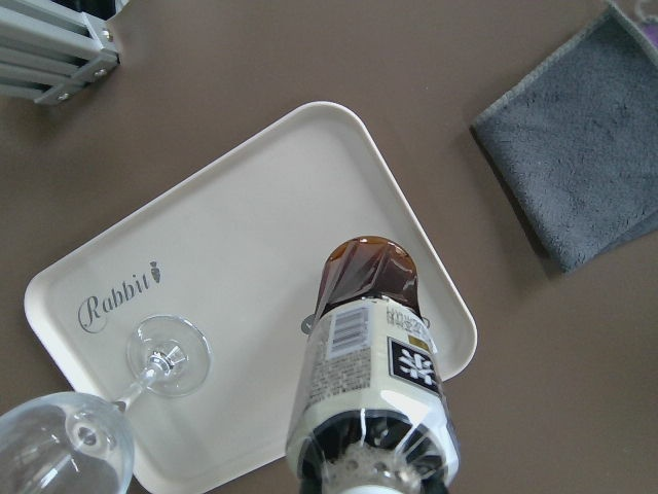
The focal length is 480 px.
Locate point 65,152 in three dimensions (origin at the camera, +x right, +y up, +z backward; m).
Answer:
(-0.200, 0.070, -0.358)

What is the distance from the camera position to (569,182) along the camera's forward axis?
0.31m

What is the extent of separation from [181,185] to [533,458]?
1.112 ft

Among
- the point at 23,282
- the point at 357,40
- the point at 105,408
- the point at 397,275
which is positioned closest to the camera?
the point at 397,275

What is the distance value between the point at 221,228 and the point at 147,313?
0.09 m

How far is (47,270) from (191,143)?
15.4cm

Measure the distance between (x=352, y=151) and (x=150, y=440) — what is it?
294 millimetres

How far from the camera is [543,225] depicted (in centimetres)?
31.5

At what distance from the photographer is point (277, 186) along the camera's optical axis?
345mm

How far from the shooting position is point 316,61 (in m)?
0.33

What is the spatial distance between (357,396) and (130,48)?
30.4 cm

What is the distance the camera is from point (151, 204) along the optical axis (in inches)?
13.93

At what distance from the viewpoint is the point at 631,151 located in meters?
0.31

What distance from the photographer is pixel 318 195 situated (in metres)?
0.34

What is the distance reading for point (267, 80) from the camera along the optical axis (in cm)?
33.1

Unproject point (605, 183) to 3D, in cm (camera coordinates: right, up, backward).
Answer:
(18.0, 4.0, -31.1)

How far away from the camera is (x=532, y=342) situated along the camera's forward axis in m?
0.35

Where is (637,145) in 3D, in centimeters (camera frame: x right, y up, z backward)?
(19.8, 6.4, -30.5)

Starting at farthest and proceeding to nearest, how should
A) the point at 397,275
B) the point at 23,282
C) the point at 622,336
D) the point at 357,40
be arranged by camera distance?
the point at 23,282
the point at 622,336
the point at 357,40
the point at 397,275

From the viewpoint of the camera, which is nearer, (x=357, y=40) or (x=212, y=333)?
(x=357, y=40)

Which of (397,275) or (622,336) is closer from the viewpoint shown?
(397,275)

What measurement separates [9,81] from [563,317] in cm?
40.0

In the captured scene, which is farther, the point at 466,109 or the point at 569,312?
the point at 569,312
